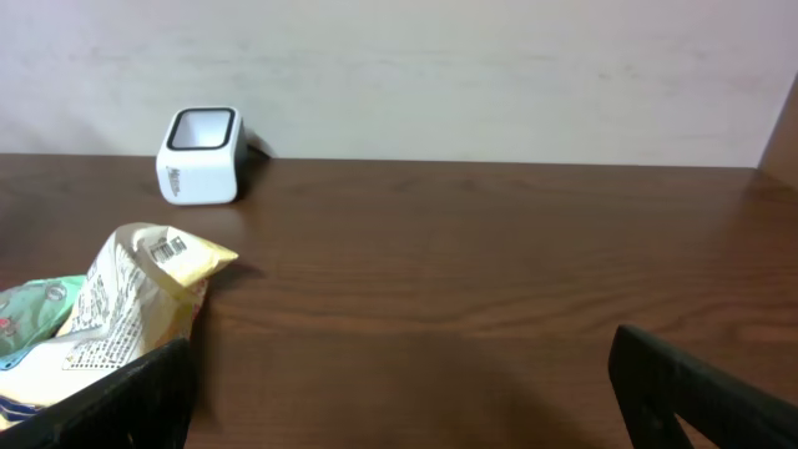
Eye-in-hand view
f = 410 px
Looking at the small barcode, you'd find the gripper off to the right in this shot.
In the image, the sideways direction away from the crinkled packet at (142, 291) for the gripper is right.
